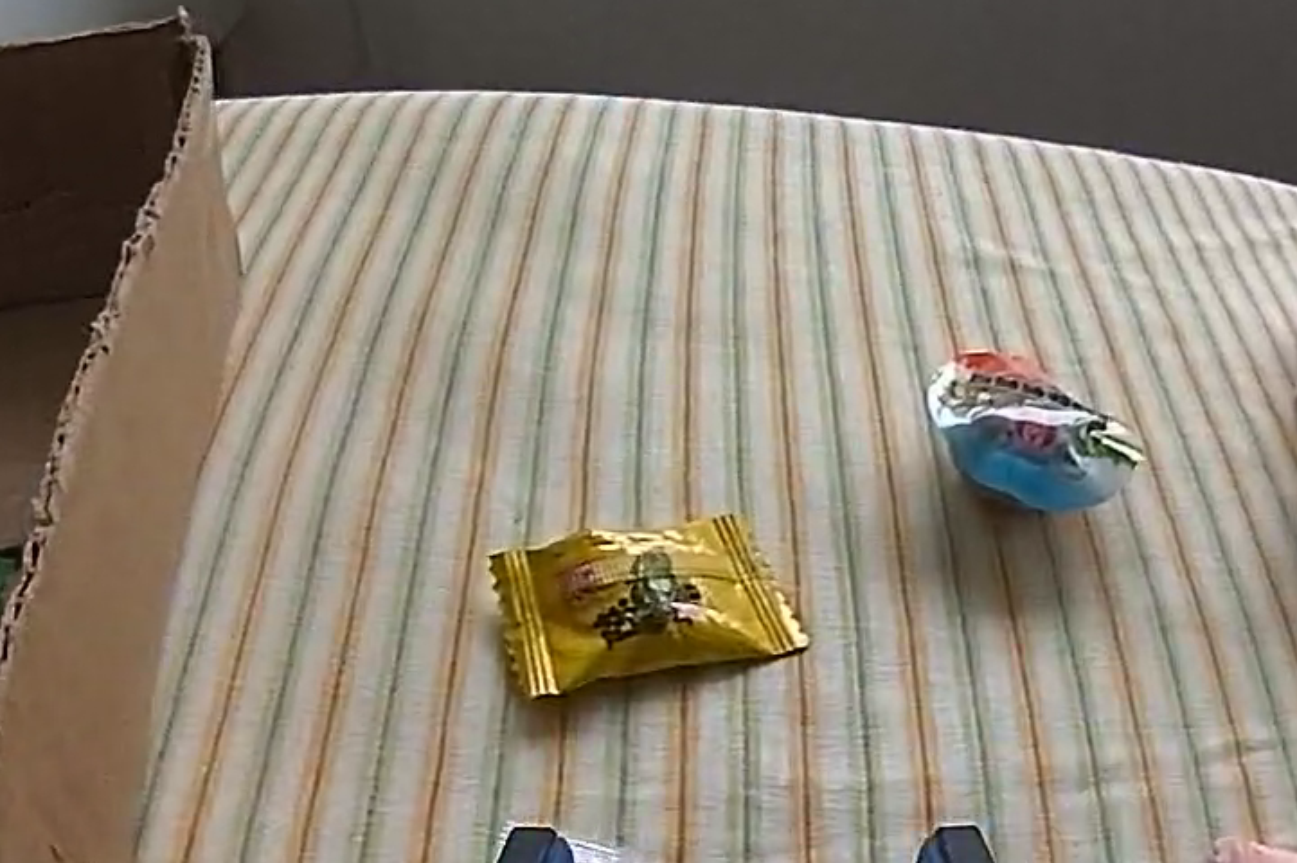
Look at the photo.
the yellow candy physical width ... 2.2 centimetres
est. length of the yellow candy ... 4.5 centimetres
